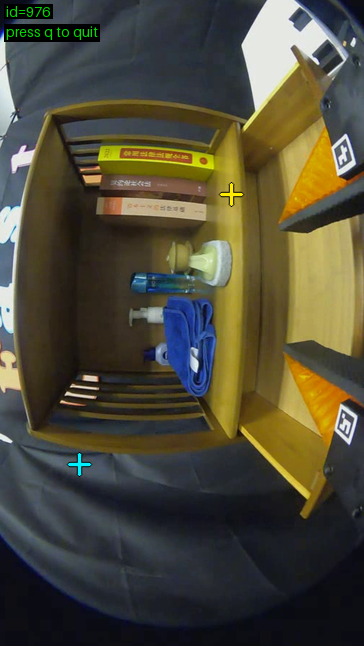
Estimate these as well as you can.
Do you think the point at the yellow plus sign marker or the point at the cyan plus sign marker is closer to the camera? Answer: the point at the yellow plus sign marker
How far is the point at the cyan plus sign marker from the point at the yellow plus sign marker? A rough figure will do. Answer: 48 in
